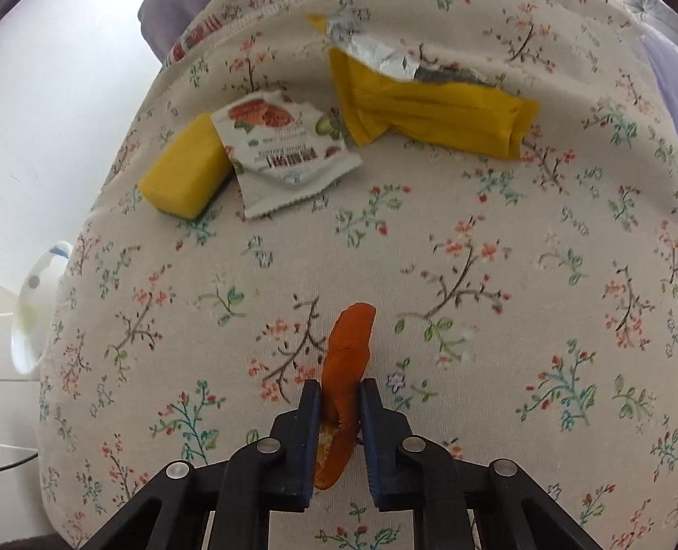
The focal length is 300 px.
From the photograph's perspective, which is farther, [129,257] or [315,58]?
[129,257]

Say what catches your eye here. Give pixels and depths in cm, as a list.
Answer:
- torn yellow foil wrapper (436, 112): 15.2 cm
- floral cloth (485, 262): 14.7 cm
- yellow sponge (183, 175): 17.5 cm
- white snack wrapper (286, 160): 18.2 cm
- orange peel (346, 355): 11.2 cm

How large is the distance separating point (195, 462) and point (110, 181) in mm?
305

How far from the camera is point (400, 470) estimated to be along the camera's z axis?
0.213ft

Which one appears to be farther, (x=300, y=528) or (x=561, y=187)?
(x=561, y=187)

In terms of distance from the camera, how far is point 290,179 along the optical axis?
0.588 ft

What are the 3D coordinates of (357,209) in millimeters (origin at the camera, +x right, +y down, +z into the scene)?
(11, -39, 173)

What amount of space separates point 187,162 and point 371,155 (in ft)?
0.415

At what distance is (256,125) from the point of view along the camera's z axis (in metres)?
0.182

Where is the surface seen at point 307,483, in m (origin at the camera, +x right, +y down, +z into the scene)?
(-0.008, 0.052, 0.062)

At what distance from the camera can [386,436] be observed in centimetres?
7.9

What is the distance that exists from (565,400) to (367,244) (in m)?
0.135

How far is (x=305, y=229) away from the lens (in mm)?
173

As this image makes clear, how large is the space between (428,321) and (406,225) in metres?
0.056

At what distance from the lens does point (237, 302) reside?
6.30 inches

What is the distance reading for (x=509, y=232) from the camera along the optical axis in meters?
0.152

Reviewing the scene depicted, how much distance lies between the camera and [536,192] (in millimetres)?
161

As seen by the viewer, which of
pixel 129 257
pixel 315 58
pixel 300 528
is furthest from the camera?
pixel 129 257
